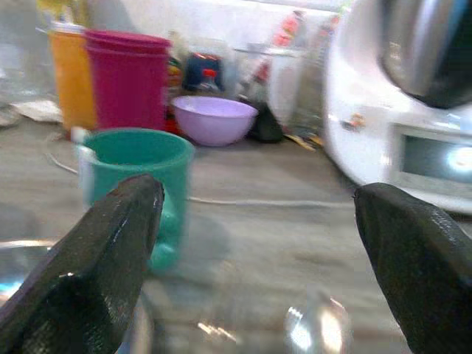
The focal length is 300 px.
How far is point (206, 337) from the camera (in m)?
0.179
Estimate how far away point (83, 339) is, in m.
0.060
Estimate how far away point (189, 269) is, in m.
0.230
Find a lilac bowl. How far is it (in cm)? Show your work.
Pixel: (215, 122)
Edge pixels: (176, 118), (252, 125)
Span in pixels = sqrt((252 - 176)^2 + (125 - 118)^2) = 76 px
True span: about 12.1 cm
Distance = focal length * true span / span in pixels = 300 * 12.1 / 76 = 47.8 cm
